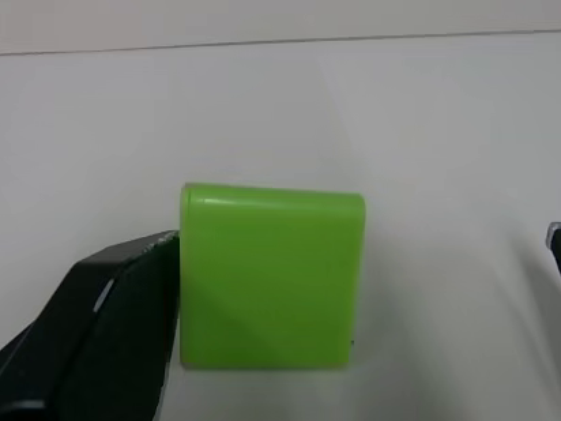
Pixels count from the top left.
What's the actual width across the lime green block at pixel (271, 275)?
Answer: 0.030 meters
